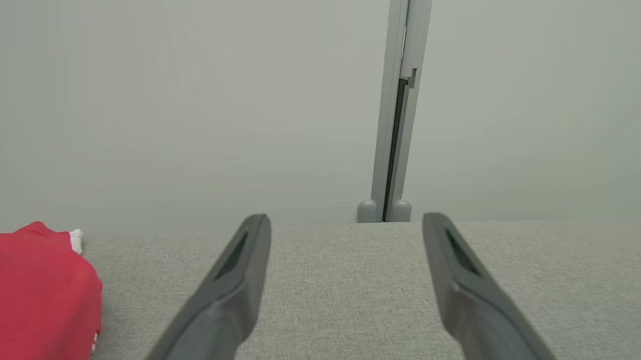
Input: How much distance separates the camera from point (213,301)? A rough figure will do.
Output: Approximately 0.08 meters.
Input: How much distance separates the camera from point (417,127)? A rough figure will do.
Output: Approximately 0.72 meters.
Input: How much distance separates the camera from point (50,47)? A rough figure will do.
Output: Approximately 0.61 meters.
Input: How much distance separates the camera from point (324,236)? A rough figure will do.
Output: Approximately 0.41 meters.
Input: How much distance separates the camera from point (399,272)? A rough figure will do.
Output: Approximately 0.34 meters.
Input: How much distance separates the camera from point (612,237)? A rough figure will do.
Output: Approximately 0.44 meters.
